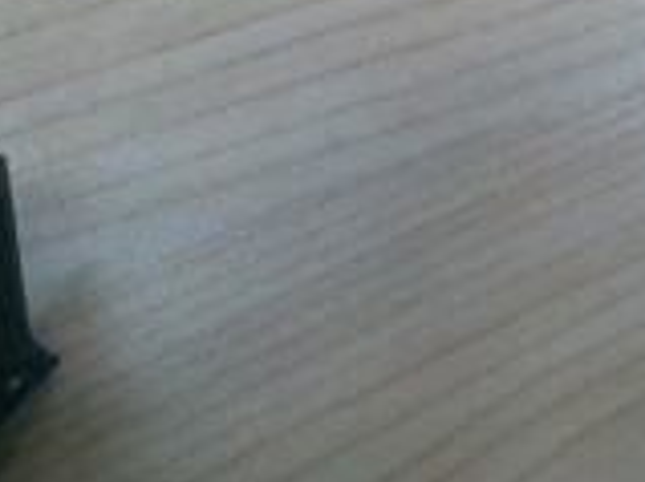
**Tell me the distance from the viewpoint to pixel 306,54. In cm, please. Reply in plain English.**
11.4 centimeters.

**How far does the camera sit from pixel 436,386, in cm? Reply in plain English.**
That's 9.9 centimeters.

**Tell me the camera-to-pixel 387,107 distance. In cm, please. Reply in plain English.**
It's about 11.1 centimeters away.

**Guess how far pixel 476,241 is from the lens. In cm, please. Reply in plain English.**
About 10.4 centimeters.

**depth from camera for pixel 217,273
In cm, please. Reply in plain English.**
About 10.5 centimeters from the camera.

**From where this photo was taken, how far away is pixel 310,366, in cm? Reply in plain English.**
10.1 centimeters from the camera.

